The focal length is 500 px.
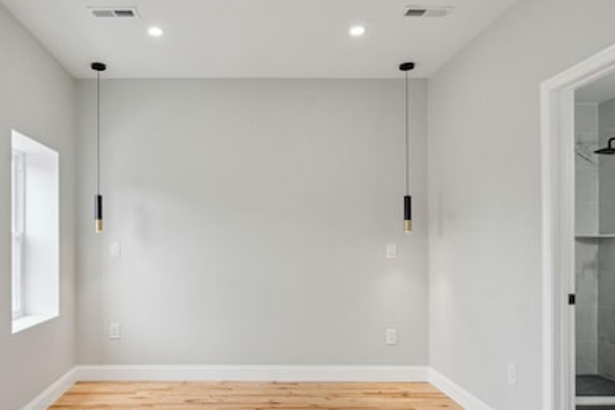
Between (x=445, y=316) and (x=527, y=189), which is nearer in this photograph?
(x=527, y=189)

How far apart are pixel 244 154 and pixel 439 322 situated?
2.21 meters

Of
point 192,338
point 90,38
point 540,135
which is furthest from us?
point 192,338

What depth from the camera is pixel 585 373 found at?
446 centimetres

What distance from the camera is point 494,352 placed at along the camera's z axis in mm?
3278

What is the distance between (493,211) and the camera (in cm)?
337

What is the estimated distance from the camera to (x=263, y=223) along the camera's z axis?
4362mm

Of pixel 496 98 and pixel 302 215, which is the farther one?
pixel 302 215

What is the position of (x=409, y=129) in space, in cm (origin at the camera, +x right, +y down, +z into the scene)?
(89, -66, 453)

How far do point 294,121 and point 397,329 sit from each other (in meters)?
2.05

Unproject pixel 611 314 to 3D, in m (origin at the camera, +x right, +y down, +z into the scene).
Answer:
(2.62, 0.97, 4.41)

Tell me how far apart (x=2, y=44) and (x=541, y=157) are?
3.20 metres

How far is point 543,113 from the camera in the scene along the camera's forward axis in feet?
9.24

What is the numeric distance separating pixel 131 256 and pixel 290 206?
4.80 ft

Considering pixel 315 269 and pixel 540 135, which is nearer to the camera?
pixel 540 135

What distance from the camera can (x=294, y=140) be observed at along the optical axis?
175 inches

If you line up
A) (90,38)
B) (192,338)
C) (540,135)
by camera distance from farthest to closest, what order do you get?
(192,338) > (90,38) > (540,135)

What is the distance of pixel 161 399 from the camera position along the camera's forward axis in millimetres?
3714

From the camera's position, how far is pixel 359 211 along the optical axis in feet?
14.6

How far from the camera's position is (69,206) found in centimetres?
411

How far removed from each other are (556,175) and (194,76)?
295 centimetres

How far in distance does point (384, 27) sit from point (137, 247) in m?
2.66

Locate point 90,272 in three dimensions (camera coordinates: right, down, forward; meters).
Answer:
(-1.91, 0.60, 4.22)
